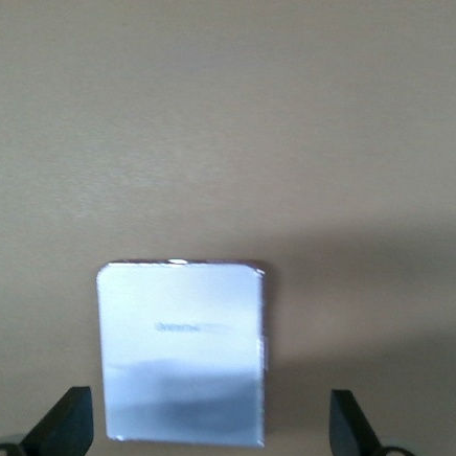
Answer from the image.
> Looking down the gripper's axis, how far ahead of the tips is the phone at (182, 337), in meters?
0.016
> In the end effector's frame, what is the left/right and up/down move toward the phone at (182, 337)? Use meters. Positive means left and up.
(+0.015, +0.021)
